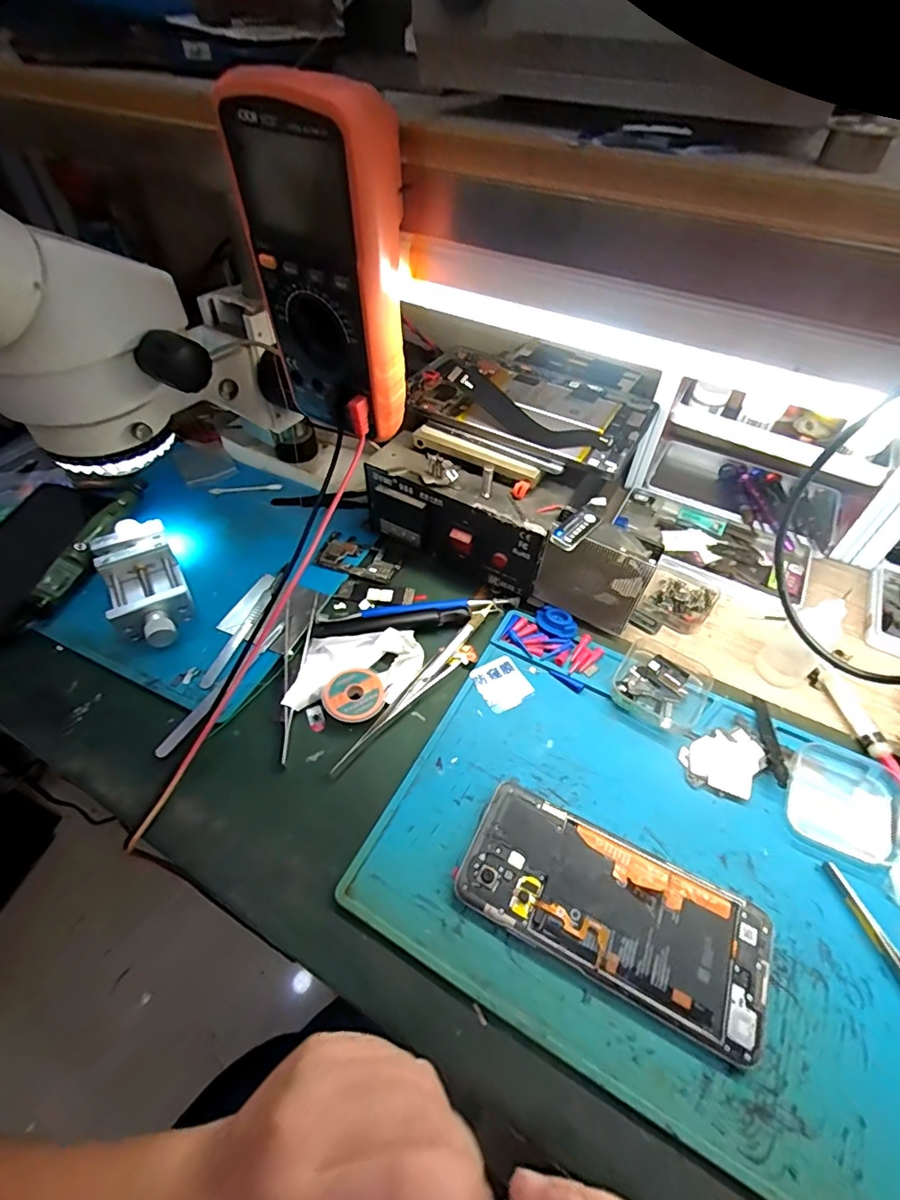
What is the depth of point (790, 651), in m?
0.363
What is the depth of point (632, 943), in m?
0.286
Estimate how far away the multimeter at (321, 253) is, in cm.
30.5
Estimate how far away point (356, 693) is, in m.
0.368
